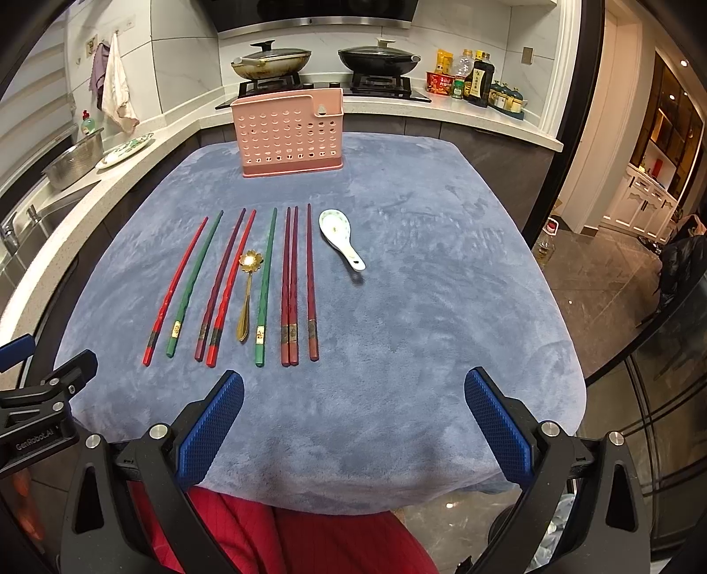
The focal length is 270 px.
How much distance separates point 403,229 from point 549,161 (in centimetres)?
95.2

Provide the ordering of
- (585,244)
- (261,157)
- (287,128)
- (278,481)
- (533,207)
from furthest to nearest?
(585,244) → (533,207) → (261,157) → (287,128) → (278,481)

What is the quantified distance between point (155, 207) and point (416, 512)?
41.48 inches

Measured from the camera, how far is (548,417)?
0.19m

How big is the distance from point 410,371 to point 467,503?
2.682 ft

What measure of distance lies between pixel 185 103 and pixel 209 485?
1169 millimetres

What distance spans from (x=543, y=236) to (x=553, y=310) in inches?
47.82

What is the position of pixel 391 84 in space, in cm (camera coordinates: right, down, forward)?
(14.4, -84.0, 83.8)

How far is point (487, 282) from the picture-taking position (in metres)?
0.30

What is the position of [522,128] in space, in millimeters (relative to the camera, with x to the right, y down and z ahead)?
(604, -612, 714)

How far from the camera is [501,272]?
309 mm

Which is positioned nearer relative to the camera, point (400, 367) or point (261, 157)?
point (400, 367)

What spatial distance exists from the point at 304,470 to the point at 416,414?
9.9cm

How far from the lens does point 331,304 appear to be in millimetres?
273

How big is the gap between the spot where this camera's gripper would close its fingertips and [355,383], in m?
0.10

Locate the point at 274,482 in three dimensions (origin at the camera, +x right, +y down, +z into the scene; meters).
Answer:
(-0.062, 0.142, 0.167)

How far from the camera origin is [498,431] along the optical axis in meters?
0.08

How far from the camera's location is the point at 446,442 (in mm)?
188

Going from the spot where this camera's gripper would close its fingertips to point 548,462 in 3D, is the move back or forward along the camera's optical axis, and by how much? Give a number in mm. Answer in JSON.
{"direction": "back", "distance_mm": 80}

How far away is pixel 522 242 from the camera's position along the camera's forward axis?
354mm

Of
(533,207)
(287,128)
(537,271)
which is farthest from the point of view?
(533,207)

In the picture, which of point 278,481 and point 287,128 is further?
point 287,128

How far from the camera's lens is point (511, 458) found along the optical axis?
0.06m

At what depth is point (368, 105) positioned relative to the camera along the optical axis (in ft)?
2.22

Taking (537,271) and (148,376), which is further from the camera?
(537,271)

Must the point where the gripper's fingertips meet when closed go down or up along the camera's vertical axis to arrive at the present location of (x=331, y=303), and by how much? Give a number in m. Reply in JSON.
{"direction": "up", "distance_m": 0.029}

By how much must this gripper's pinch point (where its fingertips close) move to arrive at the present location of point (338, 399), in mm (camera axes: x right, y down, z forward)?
(-15, 47, 84)
